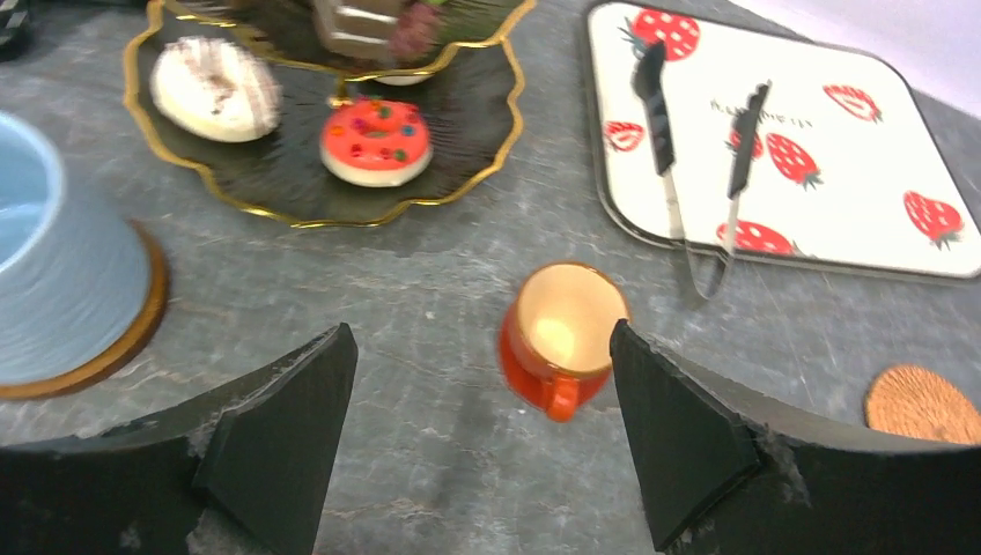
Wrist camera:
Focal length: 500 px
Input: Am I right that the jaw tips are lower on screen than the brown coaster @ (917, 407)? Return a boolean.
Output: False
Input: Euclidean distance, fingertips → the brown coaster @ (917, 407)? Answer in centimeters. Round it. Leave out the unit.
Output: 37
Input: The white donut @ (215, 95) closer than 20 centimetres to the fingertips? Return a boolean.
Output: False
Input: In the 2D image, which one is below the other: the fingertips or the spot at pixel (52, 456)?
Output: The spot at pixel (52, 456)
